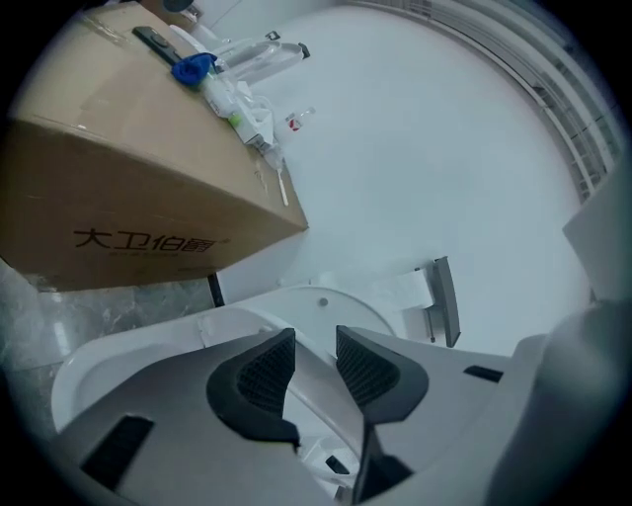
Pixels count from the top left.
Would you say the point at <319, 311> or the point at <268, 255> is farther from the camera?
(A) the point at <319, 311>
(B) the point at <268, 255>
(B) the point at <268, 255>
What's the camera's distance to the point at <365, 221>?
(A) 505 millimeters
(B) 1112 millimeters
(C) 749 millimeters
(A) 505 millimeters
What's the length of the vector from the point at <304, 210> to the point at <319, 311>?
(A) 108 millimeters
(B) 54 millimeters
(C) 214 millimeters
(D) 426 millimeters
(D) 426 millimeters
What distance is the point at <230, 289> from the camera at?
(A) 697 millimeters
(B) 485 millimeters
(A) 697 millimeters
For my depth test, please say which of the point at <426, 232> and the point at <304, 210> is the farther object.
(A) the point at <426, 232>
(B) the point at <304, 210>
(B) the point at <304, 210>
